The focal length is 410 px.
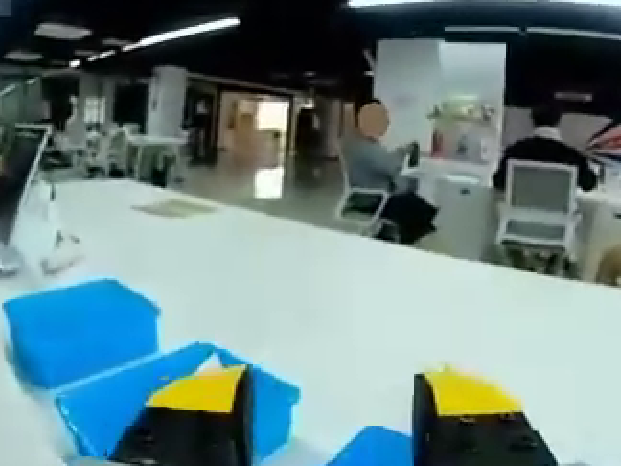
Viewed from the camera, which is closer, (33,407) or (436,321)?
(33,407)

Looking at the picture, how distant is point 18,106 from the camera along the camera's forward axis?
4.010m

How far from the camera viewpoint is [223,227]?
102.2 cm

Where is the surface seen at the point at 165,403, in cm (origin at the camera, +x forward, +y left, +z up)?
(9.0, 3.6, -4.3)

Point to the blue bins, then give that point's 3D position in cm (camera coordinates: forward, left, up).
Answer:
(85, 328), at (35.8, 22.7, -10.2)

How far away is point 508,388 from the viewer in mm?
395

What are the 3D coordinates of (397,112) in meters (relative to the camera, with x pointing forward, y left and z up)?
(3.944, -0.891, 1.227)

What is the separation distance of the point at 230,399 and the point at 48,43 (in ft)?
18.847

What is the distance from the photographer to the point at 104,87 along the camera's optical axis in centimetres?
430.8

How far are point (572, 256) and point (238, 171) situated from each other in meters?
3.352

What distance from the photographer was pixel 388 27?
12.683 ft

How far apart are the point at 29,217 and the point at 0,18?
484.2cm

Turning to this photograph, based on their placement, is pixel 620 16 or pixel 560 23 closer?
pixel 620 16

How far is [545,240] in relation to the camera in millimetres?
2164

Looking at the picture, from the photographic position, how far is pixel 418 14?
3777mm

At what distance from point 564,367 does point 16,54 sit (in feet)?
19.339

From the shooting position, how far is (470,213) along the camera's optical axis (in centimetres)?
283.5

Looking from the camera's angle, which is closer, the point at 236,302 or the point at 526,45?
the point at 236,302
